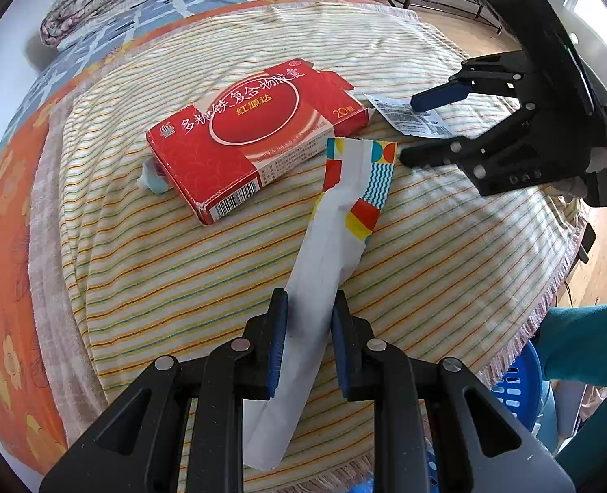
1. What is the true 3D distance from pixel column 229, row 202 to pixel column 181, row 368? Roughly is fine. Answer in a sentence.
I'd say 0.08 m.
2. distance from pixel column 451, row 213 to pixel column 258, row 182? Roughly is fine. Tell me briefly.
approx 0.13 m
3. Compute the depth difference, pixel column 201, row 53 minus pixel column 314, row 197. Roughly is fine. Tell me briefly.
0.05 m more distance.
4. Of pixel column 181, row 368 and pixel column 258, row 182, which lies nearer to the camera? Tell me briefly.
Pixel column 181, row 368, it seems.
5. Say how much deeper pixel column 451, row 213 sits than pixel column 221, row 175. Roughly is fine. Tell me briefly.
About 0.03 m further away.
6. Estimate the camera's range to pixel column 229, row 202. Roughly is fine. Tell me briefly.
Looks like 0.12 m.
